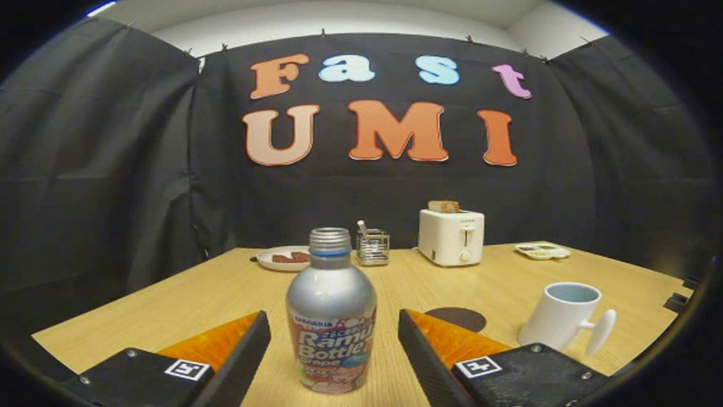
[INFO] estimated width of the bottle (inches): 2.7
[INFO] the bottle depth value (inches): 7.0
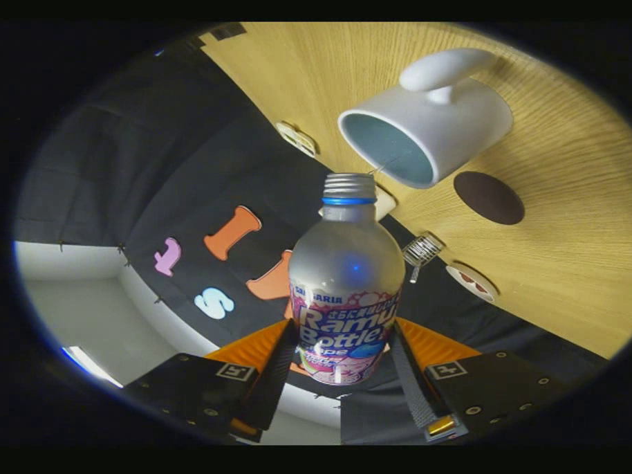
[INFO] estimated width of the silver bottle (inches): 2.3
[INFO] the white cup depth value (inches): 3.3
